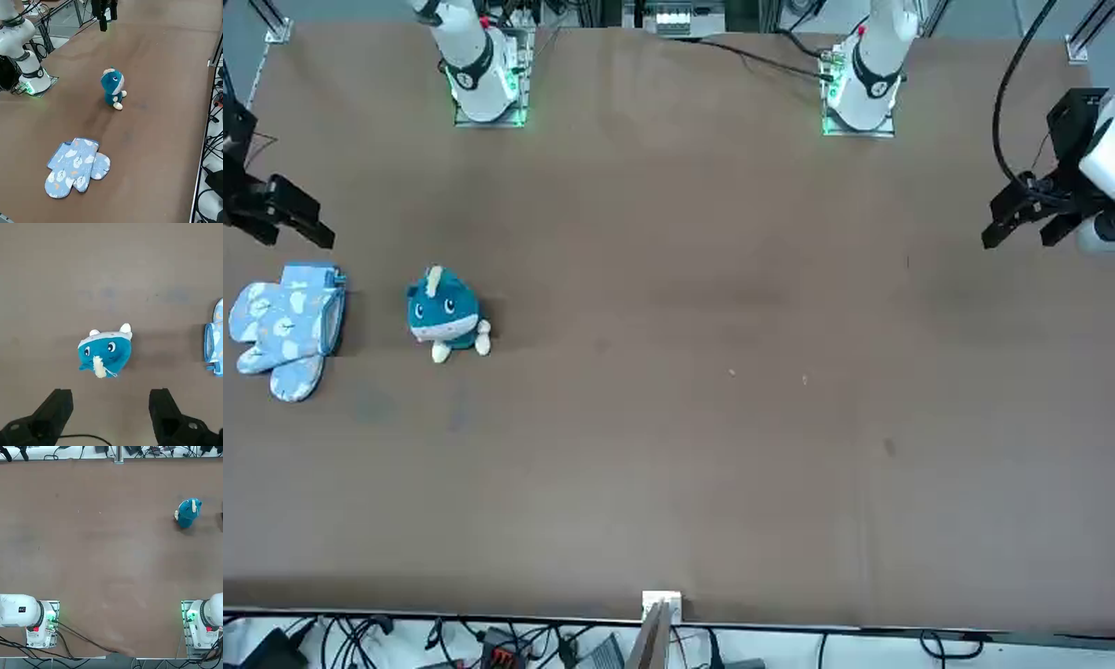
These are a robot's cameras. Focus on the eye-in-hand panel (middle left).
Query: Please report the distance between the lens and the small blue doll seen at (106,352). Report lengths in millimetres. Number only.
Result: 420
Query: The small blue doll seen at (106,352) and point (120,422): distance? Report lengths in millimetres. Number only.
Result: 368
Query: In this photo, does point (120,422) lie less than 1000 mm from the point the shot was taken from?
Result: yep
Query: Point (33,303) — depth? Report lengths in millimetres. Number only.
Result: 608
